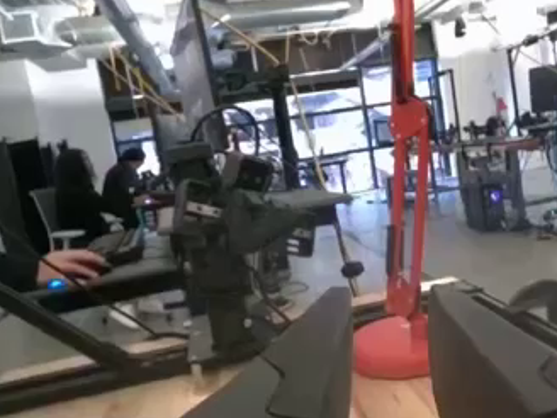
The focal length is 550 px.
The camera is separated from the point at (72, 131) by 17.2 feet.
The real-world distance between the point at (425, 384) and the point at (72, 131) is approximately 16.9 feet.
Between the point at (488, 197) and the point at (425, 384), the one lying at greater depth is the point at (488, 197).
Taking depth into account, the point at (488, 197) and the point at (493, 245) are 2.1 feet apart.
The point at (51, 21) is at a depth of 16.5 feet.
